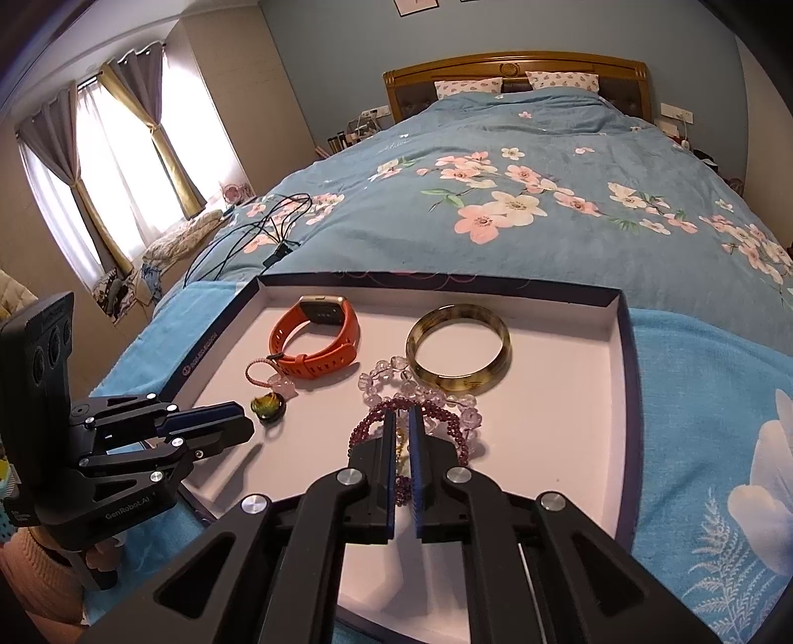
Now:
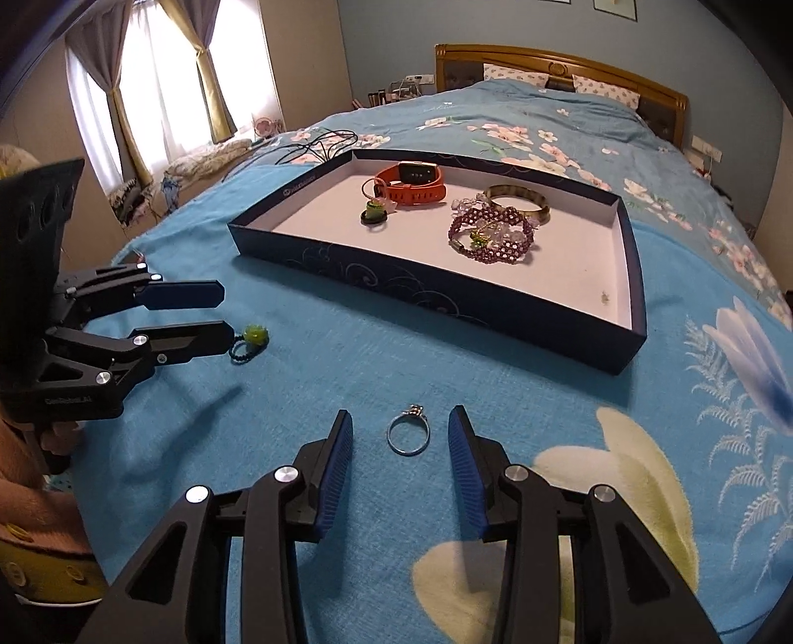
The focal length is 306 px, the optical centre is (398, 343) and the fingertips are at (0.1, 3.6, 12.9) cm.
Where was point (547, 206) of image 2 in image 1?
[508, 333]
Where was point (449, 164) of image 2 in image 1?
[365, 285]
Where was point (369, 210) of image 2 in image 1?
[258, 408]
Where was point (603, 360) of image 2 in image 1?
out of view
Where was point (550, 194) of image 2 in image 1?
[512, 307]
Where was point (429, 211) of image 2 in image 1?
[339, 386]
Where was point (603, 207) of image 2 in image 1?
[595, 310]
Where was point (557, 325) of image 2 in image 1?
out of view
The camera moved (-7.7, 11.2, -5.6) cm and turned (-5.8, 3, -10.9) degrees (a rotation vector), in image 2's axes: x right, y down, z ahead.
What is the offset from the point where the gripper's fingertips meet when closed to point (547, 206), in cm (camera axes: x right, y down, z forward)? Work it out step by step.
Match in image 1: (508, 333)
Lens distortion: too large to triangulate
Estimated depth ≈ 21.9 cm
Right of the camera ≈ 12.8 cm
Down from the camera ≈ -11.6 cm
Offset = (right, down, depth) - fingertips = (12.8, -11.6, 21.9) - (0.1, 3.6, 12.9) = (12.7, -15.2, 9.0) cm
Between the fingers? no
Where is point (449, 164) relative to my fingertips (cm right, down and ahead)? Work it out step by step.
Match in image 1: (365, 285)
Lens distortion: too large to triangulate
Estimated depth ≈ 26.9 cm
Right of the camera ≈ 5.2 cm
Down from the camera ≈ -18.2 cm
Offset = (right, down, depth) - fingertips = (5.2, -18.2, 26.9) - (0.1, 3.6, 12.9) = (5.1, -21.8, 14.0) cm
Between the fingers? no
